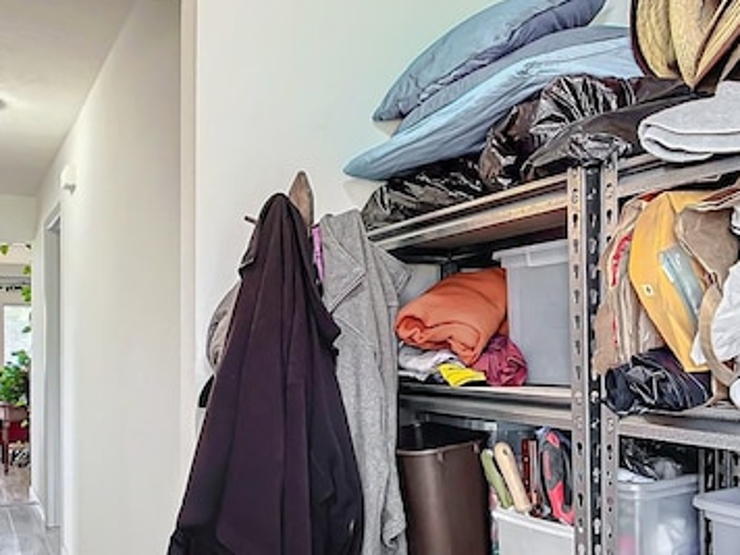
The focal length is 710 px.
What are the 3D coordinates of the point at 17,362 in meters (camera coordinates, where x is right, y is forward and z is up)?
(-4.23, 8.58, -1.04)

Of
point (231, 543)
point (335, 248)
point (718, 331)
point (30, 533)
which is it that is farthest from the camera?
point (30, 533)

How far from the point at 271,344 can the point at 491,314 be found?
477 millimetres

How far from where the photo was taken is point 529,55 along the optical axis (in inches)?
56.5

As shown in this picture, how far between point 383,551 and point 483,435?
0.45m

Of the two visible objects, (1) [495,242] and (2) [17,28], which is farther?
(2) [17,28]

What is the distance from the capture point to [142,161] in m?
2.68

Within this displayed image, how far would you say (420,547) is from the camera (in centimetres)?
149

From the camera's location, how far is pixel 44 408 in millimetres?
5136

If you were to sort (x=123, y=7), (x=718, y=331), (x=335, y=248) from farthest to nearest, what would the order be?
1. (x=123, y=7)
2. (x=335, y=248)
3. (x=718, y=331)

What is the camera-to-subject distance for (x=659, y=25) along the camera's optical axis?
1199 mm

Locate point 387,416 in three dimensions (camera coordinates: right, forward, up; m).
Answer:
(0.04, 1.48, -0.29)

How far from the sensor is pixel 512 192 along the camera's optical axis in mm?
1326

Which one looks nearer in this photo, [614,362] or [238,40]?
[614,362]

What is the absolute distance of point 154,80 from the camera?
250cm

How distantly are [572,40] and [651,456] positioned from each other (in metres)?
0.82

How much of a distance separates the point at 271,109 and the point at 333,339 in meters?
0.70

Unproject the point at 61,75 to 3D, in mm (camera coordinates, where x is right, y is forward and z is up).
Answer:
(-1408, 3346, 914)

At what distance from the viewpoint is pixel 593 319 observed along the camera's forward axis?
3.71 ft

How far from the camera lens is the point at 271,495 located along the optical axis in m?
1.31

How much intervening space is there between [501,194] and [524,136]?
0.11 meters

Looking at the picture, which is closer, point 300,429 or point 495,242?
point 300,429

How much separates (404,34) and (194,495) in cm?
138
